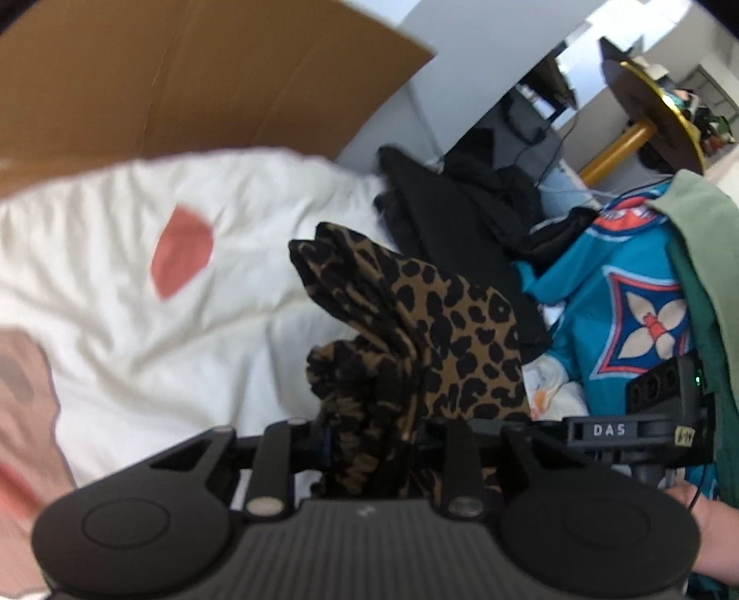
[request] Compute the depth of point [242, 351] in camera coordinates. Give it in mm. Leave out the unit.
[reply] 218
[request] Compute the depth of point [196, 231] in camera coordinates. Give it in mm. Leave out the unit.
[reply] 238
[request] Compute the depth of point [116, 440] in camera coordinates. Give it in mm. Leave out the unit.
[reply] 141
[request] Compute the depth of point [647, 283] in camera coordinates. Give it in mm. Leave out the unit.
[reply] 354
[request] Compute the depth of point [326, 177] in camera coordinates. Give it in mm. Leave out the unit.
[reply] 312
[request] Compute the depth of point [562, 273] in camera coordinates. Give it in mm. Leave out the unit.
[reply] 445
